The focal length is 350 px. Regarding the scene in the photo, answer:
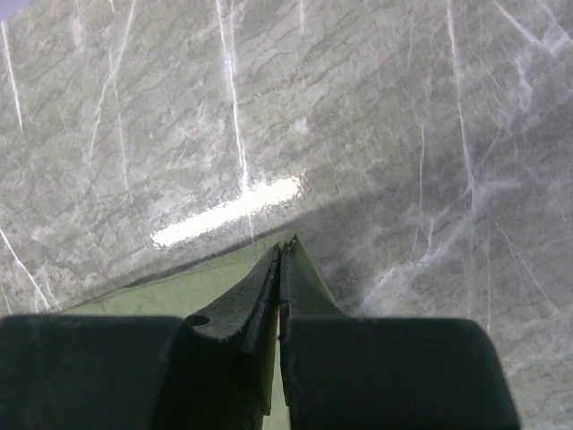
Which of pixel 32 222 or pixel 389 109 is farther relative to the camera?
pixel 32 222

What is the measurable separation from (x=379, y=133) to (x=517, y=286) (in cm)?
10.4

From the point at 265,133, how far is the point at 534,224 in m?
0.14

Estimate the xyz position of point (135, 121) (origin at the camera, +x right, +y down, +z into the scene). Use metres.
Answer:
(-0.094, -0.054, 0.208)

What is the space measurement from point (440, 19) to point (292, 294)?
149 millimetres

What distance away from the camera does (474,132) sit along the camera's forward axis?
0.552 ft

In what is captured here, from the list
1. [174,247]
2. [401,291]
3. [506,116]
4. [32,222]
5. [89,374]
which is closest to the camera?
[89,374]

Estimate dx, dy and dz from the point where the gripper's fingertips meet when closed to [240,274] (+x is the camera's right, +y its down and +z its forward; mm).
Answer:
(-26, 18, 60)

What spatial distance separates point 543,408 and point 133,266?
24.8 cm

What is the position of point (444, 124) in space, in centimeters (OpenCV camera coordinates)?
(7.3, -4.3, 17.1)

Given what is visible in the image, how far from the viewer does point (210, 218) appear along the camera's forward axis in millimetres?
208

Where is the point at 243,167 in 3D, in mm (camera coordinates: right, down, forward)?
(-28, -25, 198)

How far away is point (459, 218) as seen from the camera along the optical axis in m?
0.18

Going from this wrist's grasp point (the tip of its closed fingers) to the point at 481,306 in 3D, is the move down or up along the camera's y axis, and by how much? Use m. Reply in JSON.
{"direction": "down", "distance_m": 0.030}

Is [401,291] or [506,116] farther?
[401,291]

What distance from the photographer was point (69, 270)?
0.24 metres

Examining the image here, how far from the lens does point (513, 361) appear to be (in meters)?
0.18

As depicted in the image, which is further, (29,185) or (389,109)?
(29,185)

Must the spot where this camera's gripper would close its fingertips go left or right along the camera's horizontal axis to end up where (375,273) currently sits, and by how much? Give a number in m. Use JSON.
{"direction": "right", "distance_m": 0.050}

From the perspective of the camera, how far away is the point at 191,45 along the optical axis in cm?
19.2

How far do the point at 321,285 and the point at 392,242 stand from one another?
0.05 m

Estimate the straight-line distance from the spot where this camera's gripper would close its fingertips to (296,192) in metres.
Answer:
0.05

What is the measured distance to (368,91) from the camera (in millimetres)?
176

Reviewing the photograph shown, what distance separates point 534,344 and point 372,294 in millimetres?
85

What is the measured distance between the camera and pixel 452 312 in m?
0.19

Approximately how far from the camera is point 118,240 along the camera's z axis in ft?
0.74

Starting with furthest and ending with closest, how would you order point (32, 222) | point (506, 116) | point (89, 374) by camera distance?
point (32, 222) > point (506, 116) > point (89, 374)
